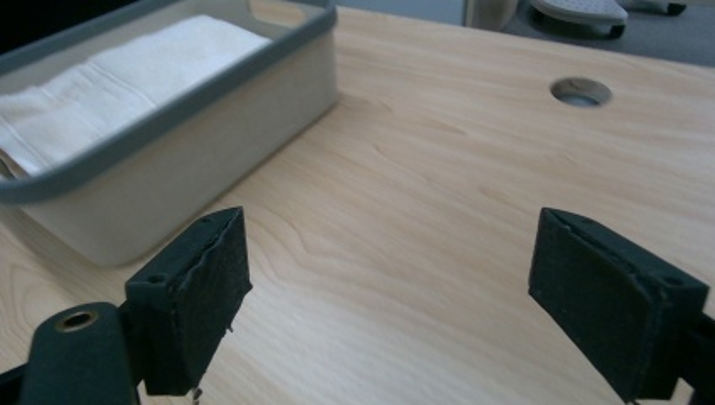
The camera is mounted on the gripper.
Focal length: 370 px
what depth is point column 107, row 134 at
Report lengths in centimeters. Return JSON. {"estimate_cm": 26.1}
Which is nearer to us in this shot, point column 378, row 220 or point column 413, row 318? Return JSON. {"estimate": "point column 413, row 318"}
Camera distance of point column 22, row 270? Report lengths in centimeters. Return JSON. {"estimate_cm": 24.6}
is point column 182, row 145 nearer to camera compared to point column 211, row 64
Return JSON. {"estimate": true}
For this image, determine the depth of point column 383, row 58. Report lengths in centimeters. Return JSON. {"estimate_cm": 40.0}
